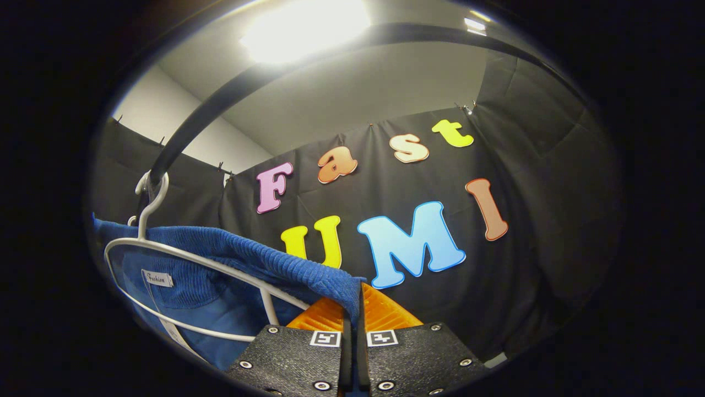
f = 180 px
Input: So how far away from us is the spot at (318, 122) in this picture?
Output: It's 218.0cm away.
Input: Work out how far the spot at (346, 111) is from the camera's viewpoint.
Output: 208.1cm from the camera.
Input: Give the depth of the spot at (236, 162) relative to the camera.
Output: The depth is 190.4cm.
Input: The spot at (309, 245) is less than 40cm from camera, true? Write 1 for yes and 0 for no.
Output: 0
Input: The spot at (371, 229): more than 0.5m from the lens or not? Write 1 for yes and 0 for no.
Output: 1
